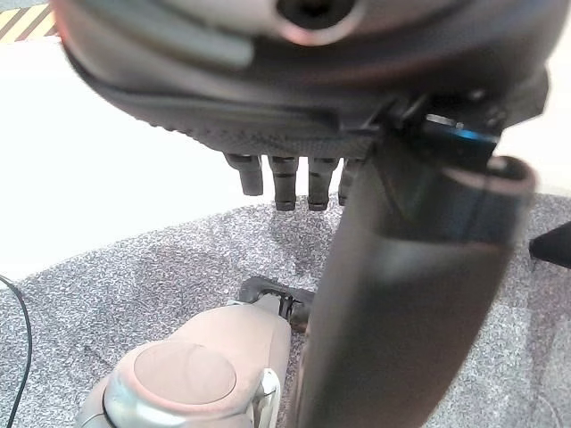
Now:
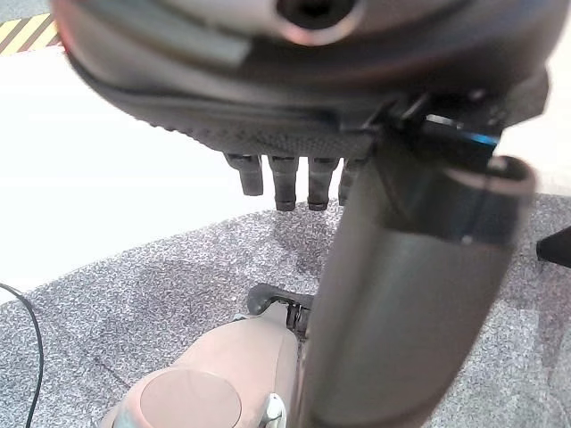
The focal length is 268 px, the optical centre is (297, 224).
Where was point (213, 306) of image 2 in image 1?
[205, 298]
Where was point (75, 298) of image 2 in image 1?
[66, 287]
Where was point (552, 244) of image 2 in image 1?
[545, 243]
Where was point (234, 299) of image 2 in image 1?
[226, 291]
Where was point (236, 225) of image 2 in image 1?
[230, 217]
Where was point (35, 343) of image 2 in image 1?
[24, 332]
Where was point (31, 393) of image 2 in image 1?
[19, 383]
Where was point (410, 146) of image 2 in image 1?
on the gripper
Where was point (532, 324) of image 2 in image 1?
[524, 322]
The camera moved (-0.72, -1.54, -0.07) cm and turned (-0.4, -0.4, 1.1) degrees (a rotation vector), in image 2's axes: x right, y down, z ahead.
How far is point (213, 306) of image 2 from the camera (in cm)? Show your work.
In image 1: (205, 298)
Lens distortion: small
With the camera's turn undone = (205, 298) rotated by (0.4, 0.4, -1.1) degrees = (209, 298)
Parallax in y = 298 - 306 = -8 px, too small to triangulate
Depth by eye ≈ 50.4 cm
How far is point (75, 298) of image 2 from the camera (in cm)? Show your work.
In image 1: (66, 287)
Lens distortion: small
With the camera's turn undone = (66, 287) rotated by (0.4, 0.4, -1.1) degrees = (71, 289)
Parallax in y = 289 - 298 = -9 px, too small to triangulate
Depth by eye ≈ 49.4 cm
